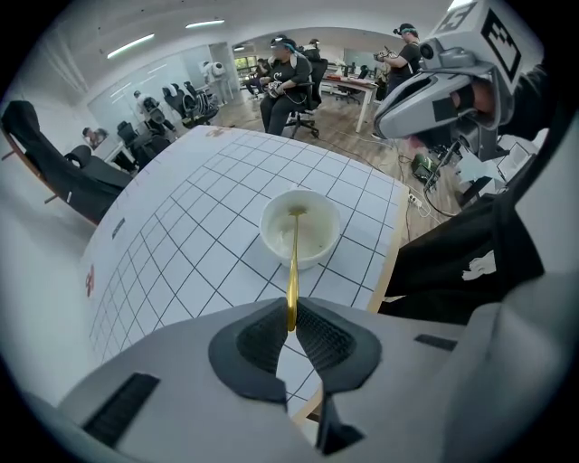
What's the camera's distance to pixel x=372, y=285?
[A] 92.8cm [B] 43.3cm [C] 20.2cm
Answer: C
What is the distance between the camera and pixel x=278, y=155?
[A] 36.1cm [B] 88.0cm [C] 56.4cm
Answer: A
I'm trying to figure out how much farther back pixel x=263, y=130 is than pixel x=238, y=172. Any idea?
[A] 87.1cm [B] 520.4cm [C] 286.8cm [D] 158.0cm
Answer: D
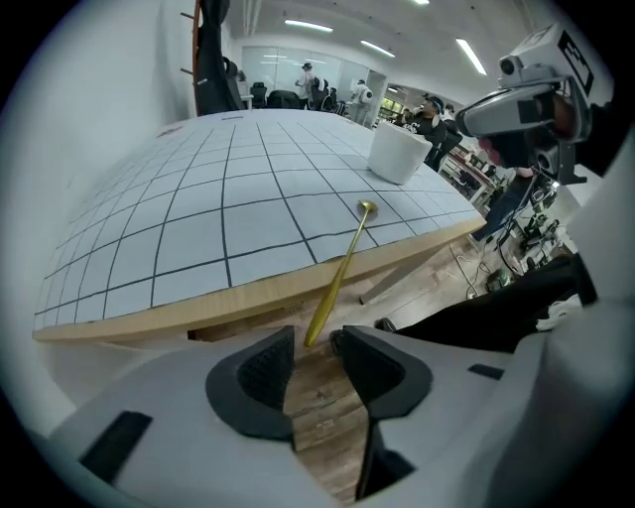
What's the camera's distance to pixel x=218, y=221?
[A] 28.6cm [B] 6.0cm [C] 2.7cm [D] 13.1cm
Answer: D
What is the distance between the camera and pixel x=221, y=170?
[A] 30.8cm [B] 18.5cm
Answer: B
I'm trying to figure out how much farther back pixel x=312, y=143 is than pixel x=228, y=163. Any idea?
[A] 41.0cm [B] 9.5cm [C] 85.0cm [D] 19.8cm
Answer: B
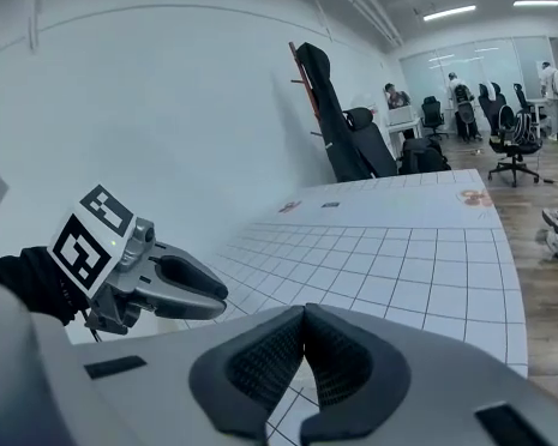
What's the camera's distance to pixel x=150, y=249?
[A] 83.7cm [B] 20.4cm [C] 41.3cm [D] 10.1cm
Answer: B
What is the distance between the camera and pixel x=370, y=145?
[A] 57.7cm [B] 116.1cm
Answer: B
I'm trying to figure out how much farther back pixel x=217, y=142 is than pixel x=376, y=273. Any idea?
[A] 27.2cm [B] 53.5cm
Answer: B
